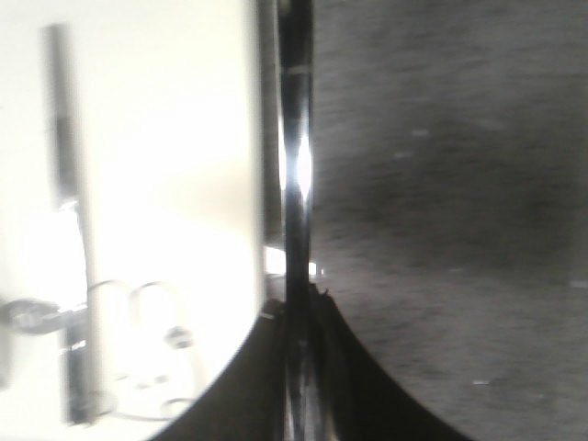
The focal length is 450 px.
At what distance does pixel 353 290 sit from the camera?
0.679 ft

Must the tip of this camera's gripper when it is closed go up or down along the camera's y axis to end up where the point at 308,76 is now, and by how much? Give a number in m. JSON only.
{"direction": "up", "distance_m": 0.056}

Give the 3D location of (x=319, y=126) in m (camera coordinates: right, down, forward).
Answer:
(0.012, -0.037, 0.198)

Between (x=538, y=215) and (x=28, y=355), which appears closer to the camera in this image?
(x=538, y=215)

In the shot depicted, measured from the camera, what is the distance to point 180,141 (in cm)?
20.2

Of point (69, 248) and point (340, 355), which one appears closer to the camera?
point (340, 355)

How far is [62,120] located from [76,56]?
0.029 m

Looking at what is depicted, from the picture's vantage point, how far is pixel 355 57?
0.193m

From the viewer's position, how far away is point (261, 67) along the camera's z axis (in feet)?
0.644

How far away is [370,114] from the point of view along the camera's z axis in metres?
0.196

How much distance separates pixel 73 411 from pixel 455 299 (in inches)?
7.53

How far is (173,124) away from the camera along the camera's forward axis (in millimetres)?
201

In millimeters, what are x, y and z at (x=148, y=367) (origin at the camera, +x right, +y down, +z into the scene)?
(-69, 76, 219)

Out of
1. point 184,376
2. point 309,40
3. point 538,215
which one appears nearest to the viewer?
point 309,40

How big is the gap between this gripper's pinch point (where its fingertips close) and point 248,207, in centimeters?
9.5

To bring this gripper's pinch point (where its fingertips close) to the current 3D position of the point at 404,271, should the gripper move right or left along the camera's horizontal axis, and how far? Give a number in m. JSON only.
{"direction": "right", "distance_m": 0.048}

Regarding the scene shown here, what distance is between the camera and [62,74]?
0.664 ft

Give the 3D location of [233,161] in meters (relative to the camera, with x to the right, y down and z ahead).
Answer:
(-0.026, -0.022, 0.201)

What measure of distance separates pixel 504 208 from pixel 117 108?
0.575 ft

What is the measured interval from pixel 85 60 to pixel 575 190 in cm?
21.8

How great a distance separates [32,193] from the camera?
0.695 feet

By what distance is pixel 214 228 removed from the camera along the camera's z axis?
20.7cm

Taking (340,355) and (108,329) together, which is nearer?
(340,355)

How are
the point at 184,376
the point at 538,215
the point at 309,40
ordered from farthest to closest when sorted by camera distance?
the point at 184,376 > the point at 538,215 > the point at 309,40

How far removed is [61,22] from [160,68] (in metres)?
0.048

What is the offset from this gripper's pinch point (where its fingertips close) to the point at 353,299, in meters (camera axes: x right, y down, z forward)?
(0.025, 0.009, 0.091)

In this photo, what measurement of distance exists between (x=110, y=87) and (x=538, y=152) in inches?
7.35
